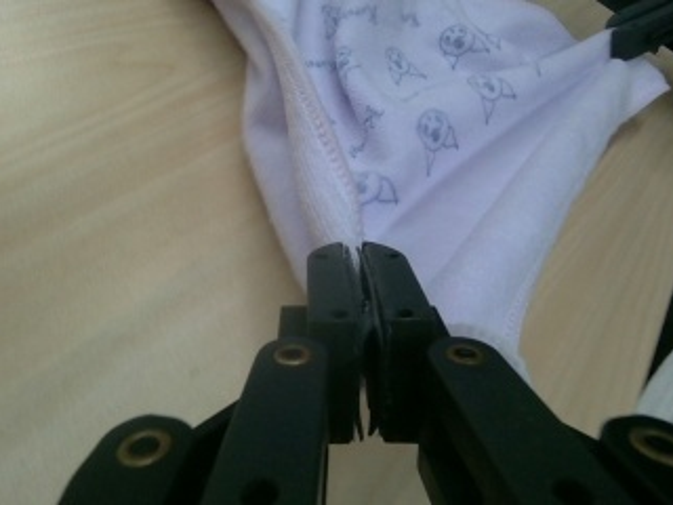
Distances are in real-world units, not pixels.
Quick check: how far is the spot at pixel (162,186) from the spot at pixel (390,299)? roughly 0.117 meters
Quick check: how far is the spot at pixel (510,167) from the spot at pixel (549,169)? roughly 0.019 meters
Quick check: how far is the spot at pixel (205,215) from the spot at pixel (190,106)? roughly 0.058 meters
